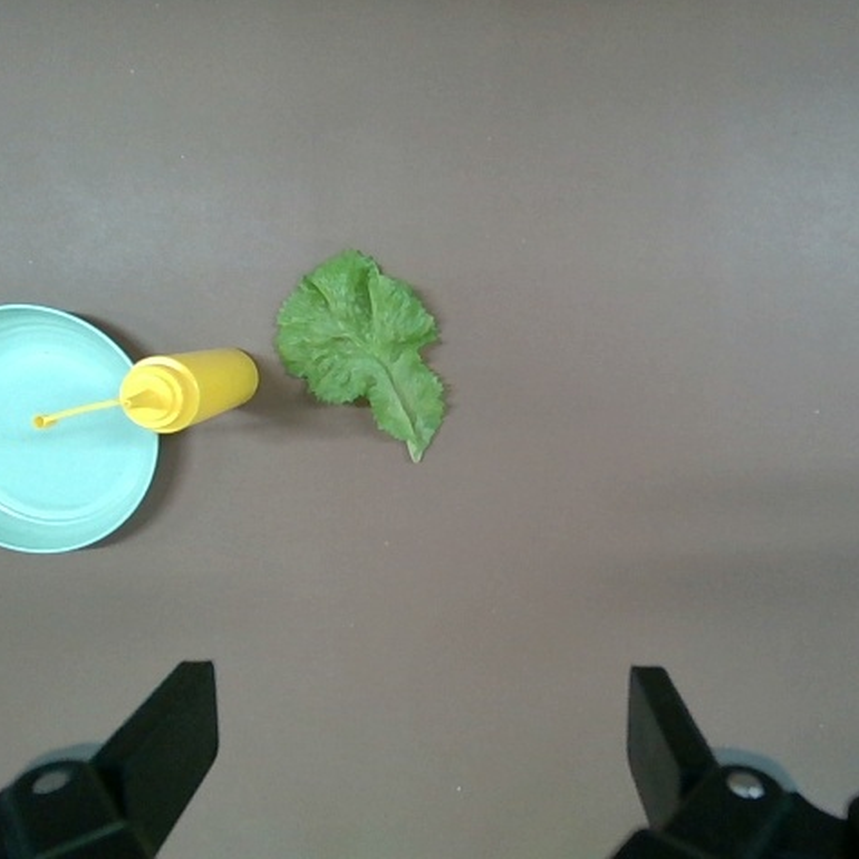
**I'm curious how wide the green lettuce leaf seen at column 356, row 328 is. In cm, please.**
10.5 cm

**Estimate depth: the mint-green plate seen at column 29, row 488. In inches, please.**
22.5 in

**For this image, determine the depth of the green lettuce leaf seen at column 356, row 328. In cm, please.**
55.0 cm

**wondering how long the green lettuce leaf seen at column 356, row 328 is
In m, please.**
0.148 m

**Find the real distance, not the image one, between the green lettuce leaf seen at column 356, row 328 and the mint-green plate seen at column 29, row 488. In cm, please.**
30.3 cm

